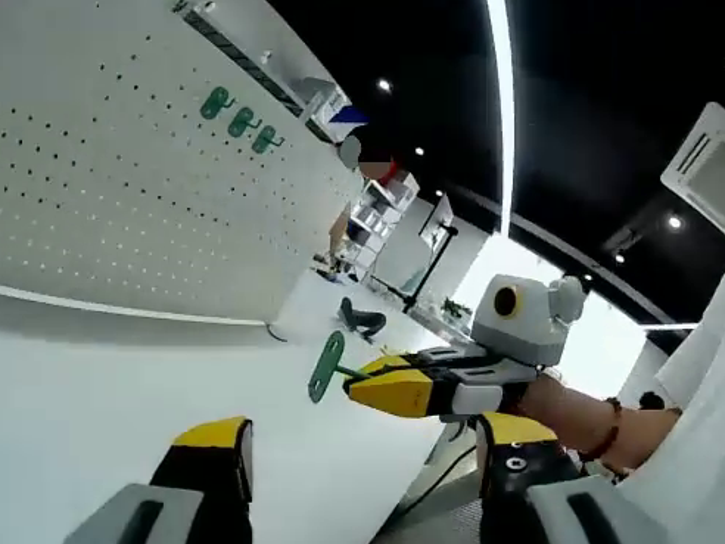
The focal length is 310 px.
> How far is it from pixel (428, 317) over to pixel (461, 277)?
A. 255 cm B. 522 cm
A
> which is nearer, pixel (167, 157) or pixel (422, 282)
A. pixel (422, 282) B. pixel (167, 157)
B
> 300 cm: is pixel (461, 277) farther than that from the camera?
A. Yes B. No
A
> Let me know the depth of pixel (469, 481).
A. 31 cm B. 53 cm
A
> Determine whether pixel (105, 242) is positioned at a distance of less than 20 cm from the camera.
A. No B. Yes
A
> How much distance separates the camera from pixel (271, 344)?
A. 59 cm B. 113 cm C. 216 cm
A
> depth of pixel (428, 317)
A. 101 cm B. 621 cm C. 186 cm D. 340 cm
D
